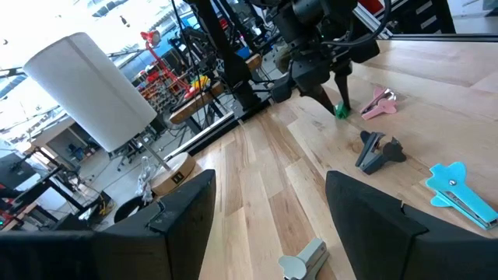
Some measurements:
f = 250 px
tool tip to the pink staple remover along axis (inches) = 11.1
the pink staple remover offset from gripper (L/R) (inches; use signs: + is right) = 7.4
